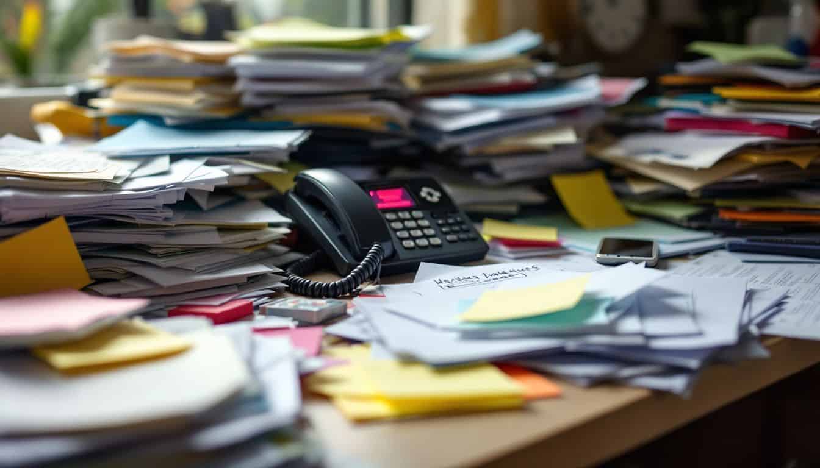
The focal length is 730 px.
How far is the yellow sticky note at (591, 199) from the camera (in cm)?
117.7
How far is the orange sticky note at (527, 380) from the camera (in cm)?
56.8
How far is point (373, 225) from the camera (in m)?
0.884
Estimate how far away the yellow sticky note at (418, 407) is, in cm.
52.1
